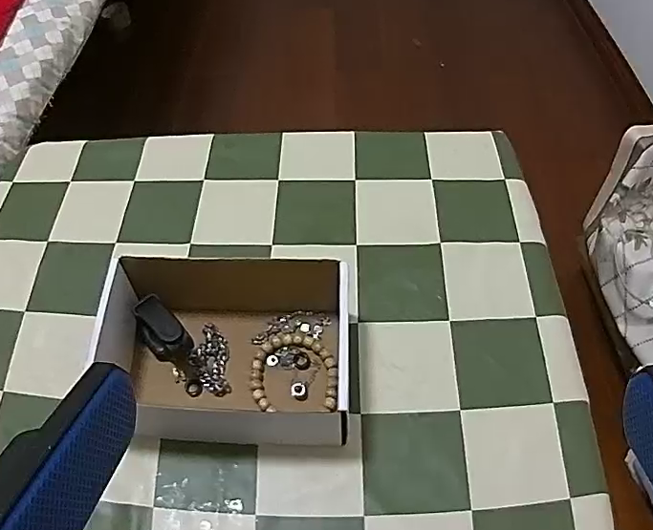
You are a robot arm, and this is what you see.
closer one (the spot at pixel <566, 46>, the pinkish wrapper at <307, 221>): pinkish wrapper not found
shallow cardboard box pixel: <230, 349>
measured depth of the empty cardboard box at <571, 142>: not in this picture
